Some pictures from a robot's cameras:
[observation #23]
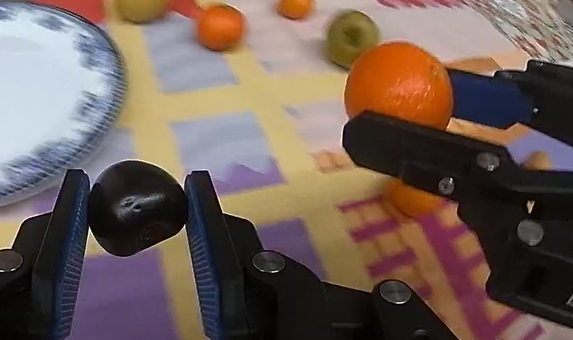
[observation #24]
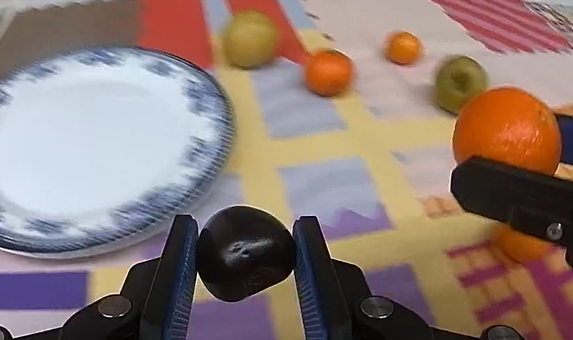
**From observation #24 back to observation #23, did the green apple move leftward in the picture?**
yes

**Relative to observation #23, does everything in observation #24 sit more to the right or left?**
right

